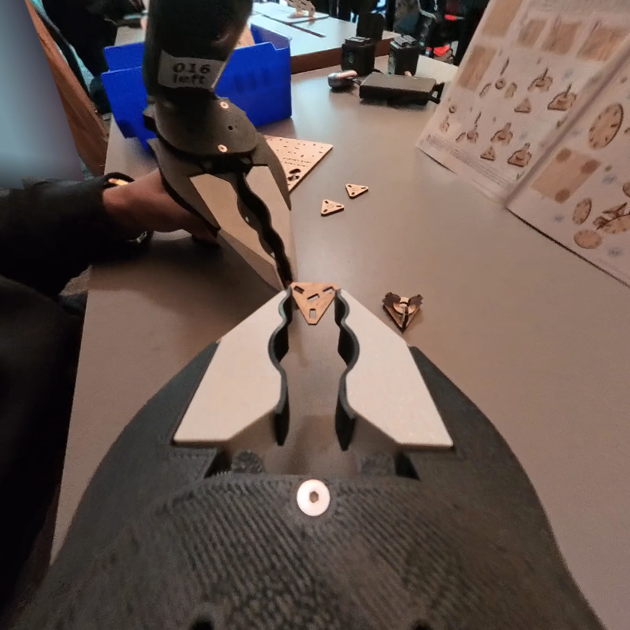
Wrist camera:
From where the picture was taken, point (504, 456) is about 6.1 cm away.
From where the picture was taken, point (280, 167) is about 21.6 cm away.
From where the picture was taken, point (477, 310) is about 21.9 cm away.
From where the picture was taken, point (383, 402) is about 7.3 cm away.
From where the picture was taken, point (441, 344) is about 20.3 cm away.
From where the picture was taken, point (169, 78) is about 17.3 cm away.
